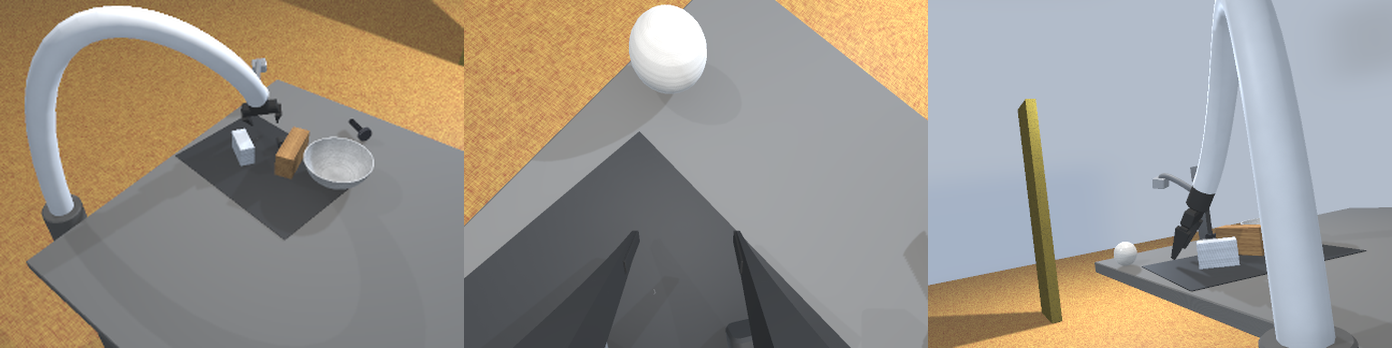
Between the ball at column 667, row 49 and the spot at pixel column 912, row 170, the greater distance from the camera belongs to the spot at pixel column 912, row 170.
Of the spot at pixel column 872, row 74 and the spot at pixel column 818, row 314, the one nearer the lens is the spot at pixel column 818, row 314.
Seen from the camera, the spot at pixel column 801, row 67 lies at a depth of 21 centimeters.
